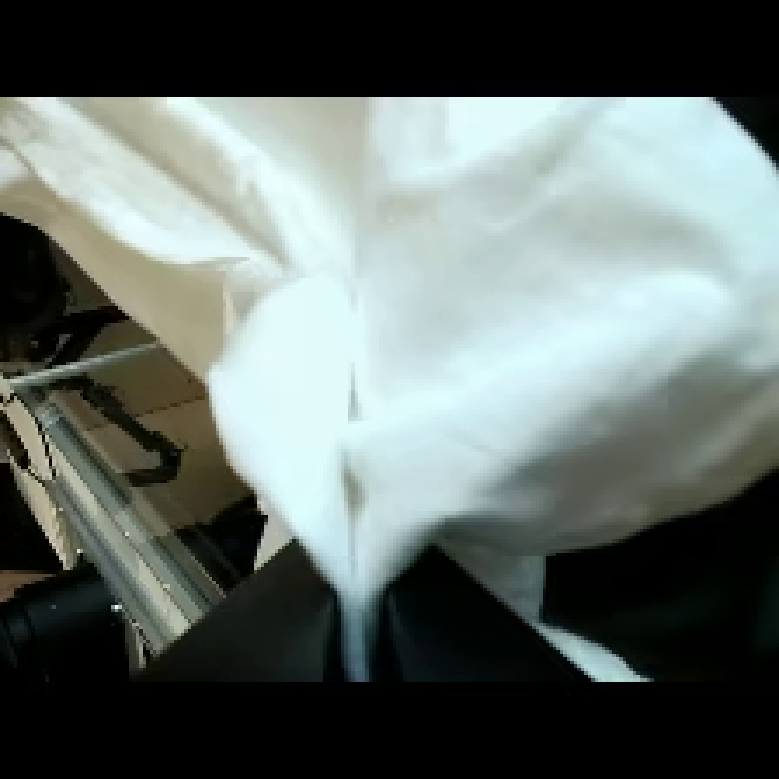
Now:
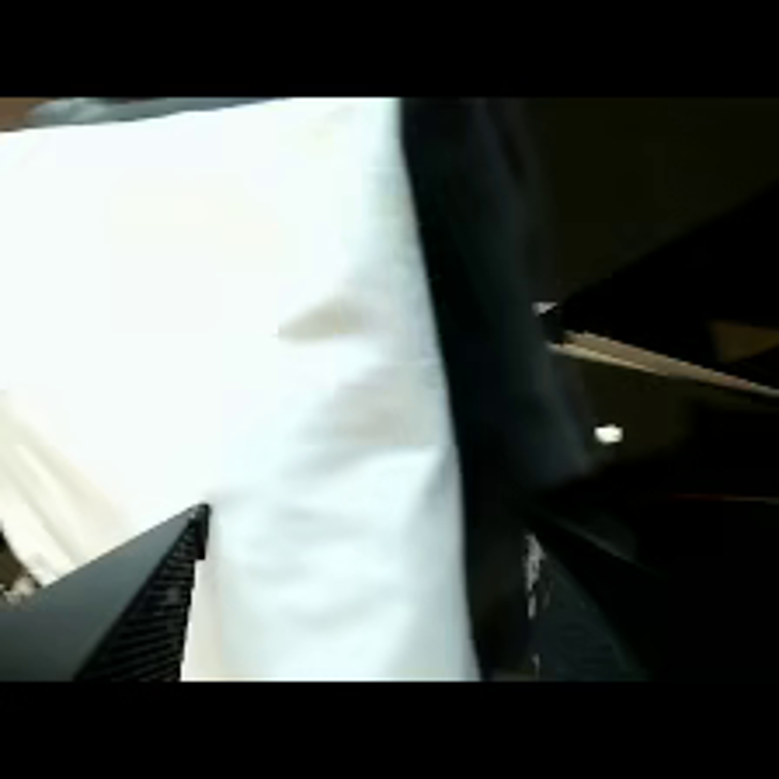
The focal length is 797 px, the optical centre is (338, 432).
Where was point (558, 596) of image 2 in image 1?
on the gripper
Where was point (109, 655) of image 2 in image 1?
on the gripper
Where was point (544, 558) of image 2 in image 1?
on the gripper
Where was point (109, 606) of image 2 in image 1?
on the gripper
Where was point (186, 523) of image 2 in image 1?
on the gripper
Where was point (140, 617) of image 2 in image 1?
on the gripper
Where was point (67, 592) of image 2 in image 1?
on the gripper
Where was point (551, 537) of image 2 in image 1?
on the gripper
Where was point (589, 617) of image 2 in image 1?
on the gripper
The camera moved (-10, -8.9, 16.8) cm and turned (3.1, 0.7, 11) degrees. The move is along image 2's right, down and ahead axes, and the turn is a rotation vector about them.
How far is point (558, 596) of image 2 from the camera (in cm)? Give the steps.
Same point in image 1: it moves with the camera, so can't triangulate
Depth ≈ 14.7 cm
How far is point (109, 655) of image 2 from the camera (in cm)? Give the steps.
Same point in image 1: it moves with the camera, so can't triangulate
Depth ≈ 12.1 cm
